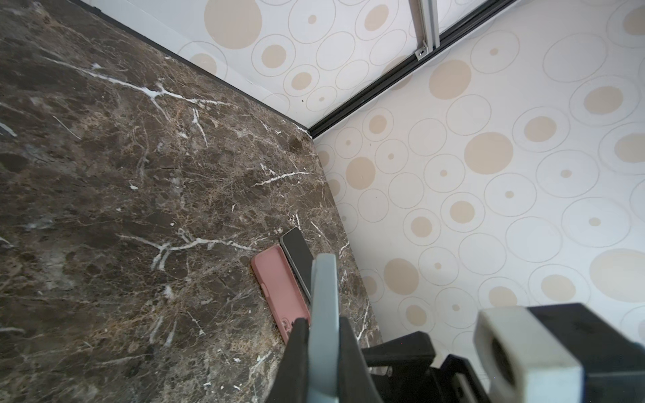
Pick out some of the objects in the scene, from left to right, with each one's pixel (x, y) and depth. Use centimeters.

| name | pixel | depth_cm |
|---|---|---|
| pink phone case | [270, 266] | 38.8 |
| black smartphone | [296, 250] | 45.8 |

